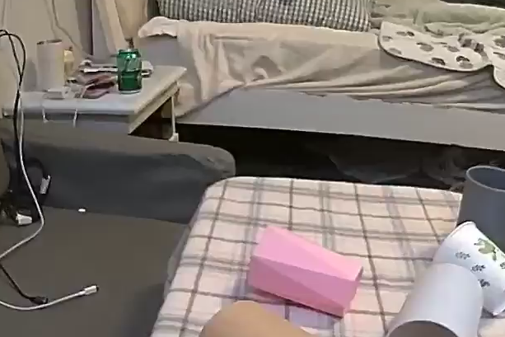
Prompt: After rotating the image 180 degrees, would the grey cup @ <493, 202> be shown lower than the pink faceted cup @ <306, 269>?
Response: yes

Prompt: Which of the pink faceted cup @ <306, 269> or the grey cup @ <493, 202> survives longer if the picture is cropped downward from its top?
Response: the pink faceted cup

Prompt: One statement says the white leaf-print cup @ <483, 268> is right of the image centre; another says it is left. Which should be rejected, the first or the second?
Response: the second

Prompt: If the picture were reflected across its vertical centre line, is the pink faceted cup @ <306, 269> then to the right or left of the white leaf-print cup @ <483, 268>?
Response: right

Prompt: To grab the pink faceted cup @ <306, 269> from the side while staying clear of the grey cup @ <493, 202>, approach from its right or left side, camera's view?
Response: left

